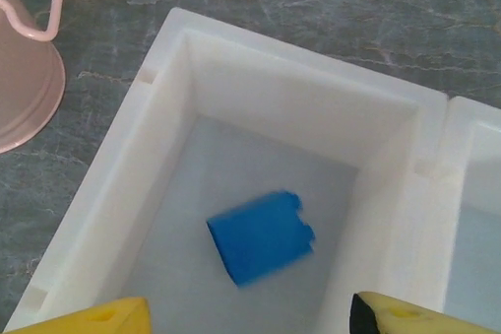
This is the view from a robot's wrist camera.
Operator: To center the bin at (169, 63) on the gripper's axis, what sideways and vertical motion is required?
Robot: It's 3.2cm left and 4.3cm up.
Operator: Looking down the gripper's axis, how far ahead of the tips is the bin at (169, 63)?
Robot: Estimated 9.0cm.
